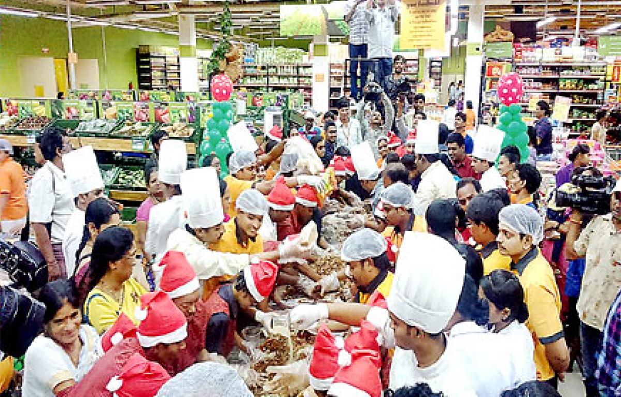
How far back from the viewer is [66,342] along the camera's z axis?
6.75ft

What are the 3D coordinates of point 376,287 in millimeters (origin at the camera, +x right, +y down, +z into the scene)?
(307, 414, 2438)

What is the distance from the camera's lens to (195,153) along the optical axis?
623 centimetres

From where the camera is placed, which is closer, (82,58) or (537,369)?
(537,369)

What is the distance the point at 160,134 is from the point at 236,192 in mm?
1720

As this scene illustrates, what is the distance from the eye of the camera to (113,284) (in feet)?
8.00

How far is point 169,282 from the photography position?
7.35 feet

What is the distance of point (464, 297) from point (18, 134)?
21.8ft

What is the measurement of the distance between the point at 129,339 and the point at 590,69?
13547 mm

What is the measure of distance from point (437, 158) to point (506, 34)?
12478 millimetres

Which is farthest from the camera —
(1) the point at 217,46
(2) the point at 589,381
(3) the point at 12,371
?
(1) the point at 217,46

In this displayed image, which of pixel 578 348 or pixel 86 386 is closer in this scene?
pixel 86 386

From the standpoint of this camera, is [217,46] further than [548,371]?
Yes

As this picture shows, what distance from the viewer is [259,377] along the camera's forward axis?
8.13 ft

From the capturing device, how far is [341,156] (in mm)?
6301

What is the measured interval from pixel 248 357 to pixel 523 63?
40.8 ft

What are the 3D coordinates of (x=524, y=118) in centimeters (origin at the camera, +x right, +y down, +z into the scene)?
(329, -123, 807)

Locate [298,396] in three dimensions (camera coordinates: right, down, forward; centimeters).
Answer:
(-5, 87, 231)

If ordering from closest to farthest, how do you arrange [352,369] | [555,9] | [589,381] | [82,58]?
[352,369] → [589,381] → [555,9] → [82,58]

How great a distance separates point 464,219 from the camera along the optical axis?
3359mm

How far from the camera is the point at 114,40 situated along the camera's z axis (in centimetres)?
2073

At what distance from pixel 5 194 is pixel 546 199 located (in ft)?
15.6

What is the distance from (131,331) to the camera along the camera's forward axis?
6.88 feet
